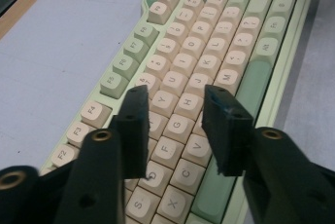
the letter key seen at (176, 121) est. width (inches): 0.6
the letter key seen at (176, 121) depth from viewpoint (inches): 5.8
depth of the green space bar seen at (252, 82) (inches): 5.9
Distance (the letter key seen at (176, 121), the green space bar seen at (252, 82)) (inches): 2.4
